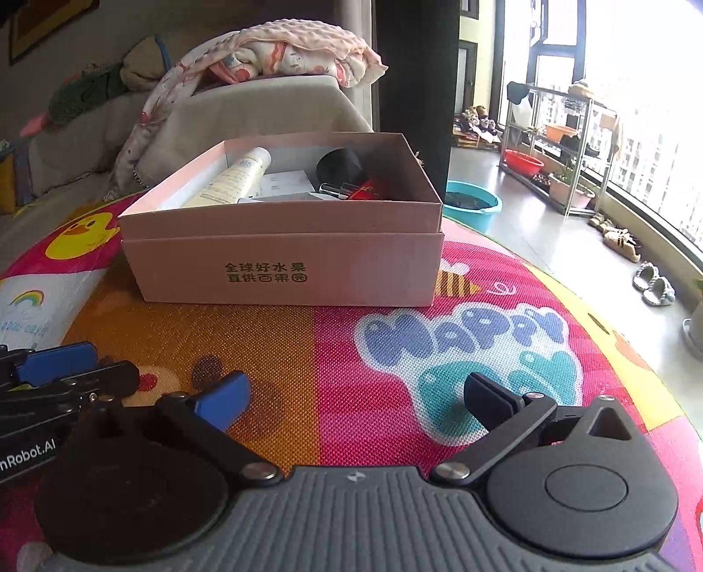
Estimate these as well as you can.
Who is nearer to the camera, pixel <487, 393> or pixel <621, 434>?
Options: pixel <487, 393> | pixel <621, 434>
pixel <621, 434>
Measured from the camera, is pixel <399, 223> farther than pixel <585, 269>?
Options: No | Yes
No
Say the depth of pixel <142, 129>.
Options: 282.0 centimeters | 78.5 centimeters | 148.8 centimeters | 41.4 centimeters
41.4 centimeters
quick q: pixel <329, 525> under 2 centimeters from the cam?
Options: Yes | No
No
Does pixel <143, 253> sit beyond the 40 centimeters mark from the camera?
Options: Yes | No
No
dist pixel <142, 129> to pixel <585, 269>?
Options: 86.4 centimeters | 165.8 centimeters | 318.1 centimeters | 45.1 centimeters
165.8 centimeters
